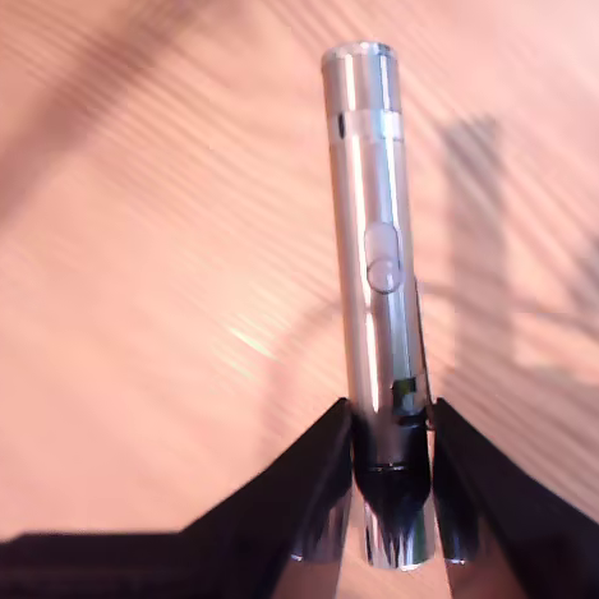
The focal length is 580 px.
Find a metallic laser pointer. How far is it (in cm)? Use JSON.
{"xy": [369, 240], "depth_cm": 12.6}
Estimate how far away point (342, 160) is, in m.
0.127
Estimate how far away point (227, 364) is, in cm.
18.9
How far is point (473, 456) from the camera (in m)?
0.101
